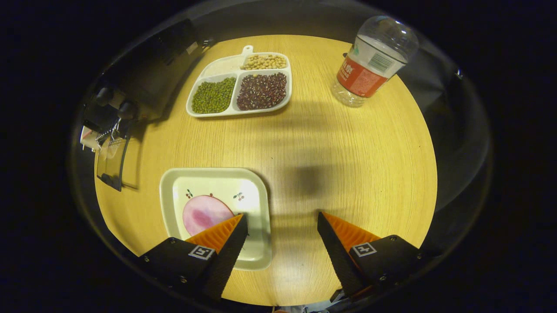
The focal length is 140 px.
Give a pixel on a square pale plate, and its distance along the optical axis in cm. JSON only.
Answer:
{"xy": [257, 247], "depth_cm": 13.5}

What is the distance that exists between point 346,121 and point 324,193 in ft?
0.36

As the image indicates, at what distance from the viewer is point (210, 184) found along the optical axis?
0.492ft

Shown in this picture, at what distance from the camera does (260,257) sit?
0.432 feet

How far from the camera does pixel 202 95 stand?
0.16 metres

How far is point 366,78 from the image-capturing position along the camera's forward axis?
10.1 centimetres

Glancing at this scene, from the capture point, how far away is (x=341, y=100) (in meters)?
0.17

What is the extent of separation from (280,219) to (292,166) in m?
0.07

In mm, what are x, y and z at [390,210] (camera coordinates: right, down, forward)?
(161, 84, 139)

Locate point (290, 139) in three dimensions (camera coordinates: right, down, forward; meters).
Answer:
(0.014, -0.026, 0.161)

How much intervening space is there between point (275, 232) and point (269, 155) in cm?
10.3

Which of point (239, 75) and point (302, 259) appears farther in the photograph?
point (239, 75)

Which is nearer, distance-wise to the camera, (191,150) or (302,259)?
(302,259)

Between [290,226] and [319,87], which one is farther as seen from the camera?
[319,87]

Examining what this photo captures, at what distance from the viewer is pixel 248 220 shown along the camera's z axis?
14.2cm

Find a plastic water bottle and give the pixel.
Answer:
(369, 61)

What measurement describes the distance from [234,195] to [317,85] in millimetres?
208

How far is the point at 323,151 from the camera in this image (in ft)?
0.52

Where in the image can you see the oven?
(144, 83)

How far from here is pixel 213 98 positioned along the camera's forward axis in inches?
6.35
